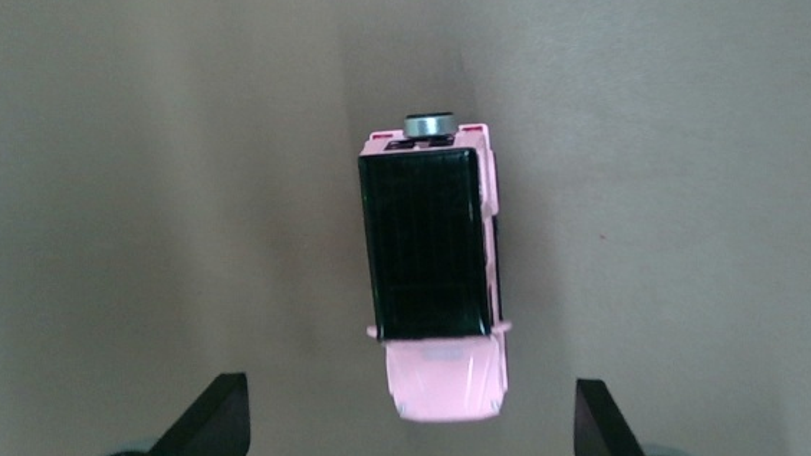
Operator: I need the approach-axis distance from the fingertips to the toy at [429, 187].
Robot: approx. 2.6 cm
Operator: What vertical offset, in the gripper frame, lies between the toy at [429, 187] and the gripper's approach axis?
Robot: up by 5.8 cm
